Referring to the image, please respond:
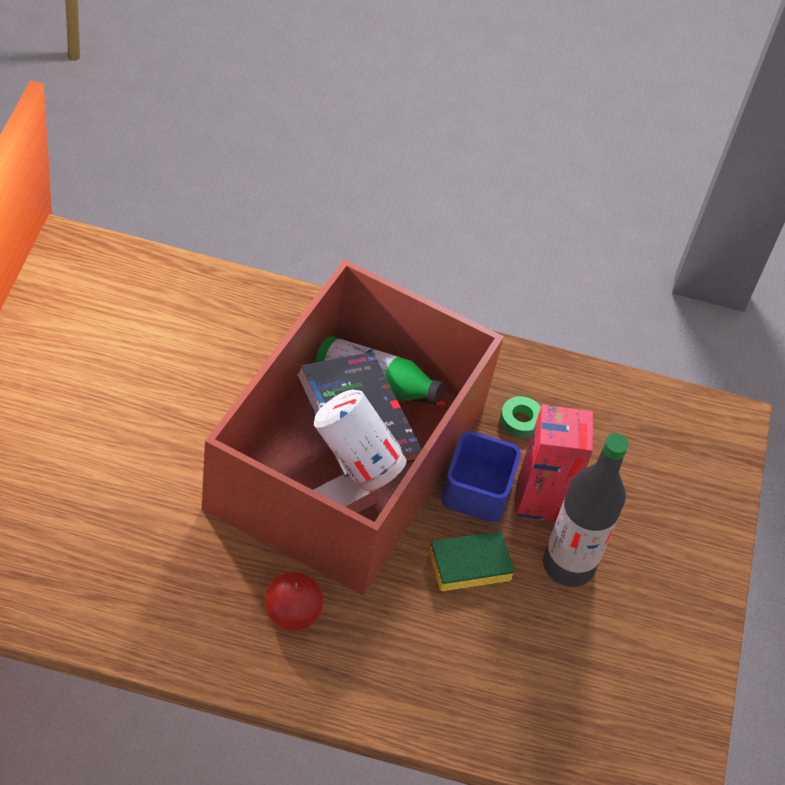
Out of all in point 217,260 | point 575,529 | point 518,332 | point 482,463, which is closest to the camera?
point 575,529

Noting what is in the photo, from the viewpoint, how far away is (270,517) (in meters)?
2.283

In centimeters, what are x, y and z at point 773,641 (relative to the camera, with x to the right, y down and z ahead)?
(72.5, 47.4, 321.1)

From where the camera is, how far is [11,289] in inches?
100.44

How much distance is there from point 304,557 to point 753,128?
1474 millimetres

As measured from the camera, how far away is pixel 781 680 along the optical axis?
316.3 centimetres

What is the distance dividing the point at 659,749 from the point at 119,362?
0.953 meters

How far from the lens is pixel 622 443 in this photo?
7.018ft

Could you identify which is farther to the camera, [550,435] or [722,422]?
[722,422]

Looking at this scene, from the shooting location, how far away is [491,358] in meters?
2.380

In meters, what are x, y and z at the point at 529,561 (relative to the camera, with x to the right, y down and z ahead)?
(0.193, 0.238, 2.374)

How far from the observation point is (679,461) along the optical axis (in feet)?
8.229

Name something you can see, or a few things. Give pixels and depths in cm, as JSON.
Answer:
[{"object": "jar", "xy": [360, 439], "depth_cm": 221.7}, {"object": "bin", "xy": [480, 476], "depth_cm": 244.6}]

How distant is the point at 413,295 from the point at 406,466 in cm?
24.8

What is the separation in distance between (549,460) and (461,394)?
0.151 m

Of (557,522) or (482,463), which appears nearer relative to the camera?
(557,522)

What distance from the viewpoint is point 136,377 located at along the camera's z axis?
2.481 meters

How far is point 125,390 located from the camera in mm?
2466
